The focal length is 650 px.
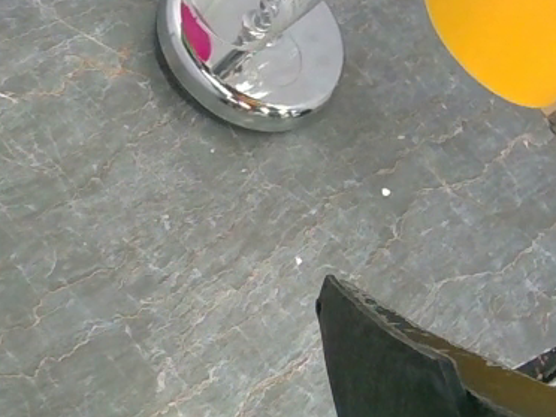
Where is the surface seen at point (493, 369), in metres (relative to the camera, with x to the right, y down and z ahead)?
(0.031, 0.024, 0.101)

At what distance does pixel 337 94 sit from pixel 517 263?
0.616 ft

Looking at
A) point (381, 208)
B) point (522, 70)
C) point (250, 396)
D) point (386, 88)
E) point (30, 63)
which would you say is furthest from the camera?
point (386, 88)

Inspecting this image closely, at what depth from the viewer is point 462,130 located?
56.5cm

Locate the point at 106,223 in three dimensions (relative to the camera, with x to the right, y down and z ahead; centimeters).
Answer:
(-11.0, 0.9, 40.2)

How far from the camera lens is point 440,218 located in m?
0.516

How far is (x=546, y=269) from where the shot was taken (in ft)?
1.758

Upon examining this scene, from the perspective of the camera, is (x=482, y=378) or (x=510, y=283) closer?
(x=482, y=378)

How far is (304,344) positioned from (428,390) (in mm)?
336

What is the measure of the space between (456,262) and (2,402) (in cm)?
33.3

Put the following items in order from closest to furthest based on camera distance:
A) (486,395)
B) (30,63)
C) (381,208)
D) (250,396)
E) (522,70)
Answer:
(486,395) → (522,70) → (250,396) → (30,63) → (381,208)

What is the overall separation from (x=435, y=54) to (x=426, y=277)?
0.212 metres

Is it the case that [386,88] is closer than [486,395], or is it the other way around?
[486,395]

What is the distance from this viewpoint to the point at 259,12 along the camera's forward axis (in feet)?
1.310

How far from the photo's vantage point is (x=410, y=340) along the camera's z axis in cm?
11.0

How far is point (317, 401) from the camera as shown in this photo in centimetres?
41.3

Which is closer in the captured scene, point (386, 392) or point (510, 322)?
point (386, 392)

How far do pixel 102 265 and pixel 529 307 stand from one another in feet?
1.045

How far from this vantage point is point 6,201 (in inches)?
14.94

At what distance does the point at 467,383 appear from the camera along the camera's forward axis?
0.305 feet

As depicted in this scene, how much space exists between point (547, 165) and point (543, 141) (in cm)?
2.3

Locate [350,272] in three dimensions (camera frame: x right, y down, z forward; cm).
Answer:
(4.7, 4.4, 46.2)

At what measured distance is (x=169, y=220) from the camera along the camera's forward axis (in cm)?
42.1
